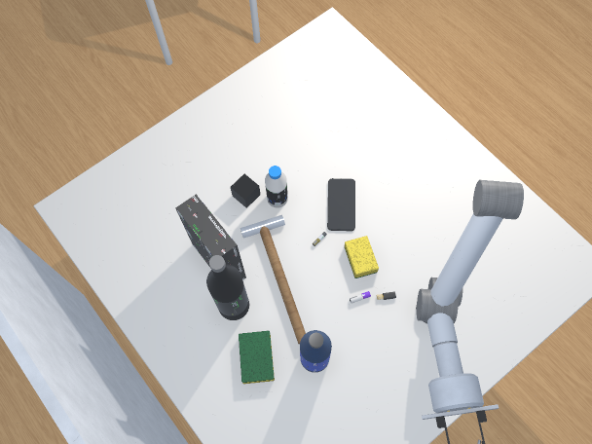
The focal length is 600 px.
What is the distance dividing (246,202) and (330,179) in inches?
8.93

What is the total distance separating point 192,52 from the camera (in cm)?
253.6

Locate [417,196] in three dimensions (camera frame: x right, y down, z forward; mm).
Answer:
(311, -66, 1547)

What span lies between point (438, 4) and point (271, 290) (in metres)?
1.737

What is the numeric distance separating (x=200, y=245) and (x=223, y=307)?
0.493 ft

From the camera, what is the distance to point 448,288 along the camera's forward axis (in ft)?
3.373

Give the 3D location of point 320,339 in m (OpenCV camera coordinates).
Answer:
(0.050, 0.239, 1.210)

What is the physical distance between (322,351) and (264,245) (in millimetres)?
351

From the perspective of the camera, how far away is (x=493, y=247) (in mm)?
1486

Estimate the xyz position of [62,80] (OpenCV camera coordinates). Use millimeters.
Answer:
(-967, -587, 2488)

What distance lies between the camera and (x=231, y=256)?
1.292 meters

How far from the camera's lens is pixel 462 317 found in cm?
141.5

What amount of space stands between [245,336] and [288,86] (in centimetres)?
72.4

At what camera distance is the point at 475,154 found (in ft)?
5.230

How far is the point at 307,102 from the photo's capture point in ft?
5.472

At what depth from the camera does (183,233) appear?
1.514m

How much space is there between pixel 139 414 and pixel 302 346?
1.631ft

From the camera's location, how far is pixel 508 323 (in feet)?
4.619
